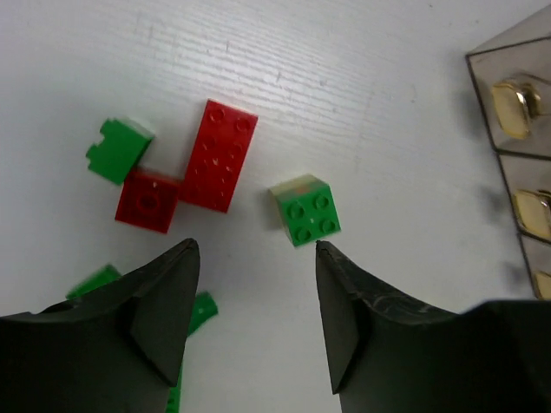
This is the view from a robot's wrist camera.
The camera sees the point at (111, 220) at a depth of 0.220 m.
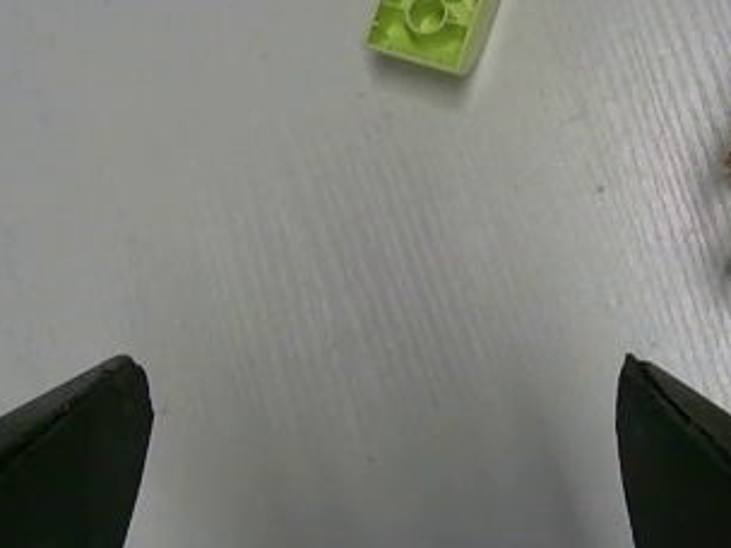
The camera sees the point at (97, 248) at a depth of 0.331 m.
